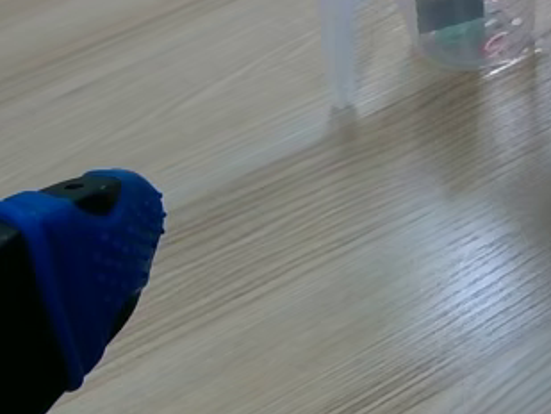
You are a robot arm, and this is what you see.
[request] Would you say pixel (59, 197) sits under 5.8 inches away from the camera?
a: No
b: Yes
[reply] b
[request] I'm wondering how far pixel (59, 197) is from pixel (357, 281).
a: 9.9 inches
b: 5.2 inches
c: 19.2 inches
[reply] a
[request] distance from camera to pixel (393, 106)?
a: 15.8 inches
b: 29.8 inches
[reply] a
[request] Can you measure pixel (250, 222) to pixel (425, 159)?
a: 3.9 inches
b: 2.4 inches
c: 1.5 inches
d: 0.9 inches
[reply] a
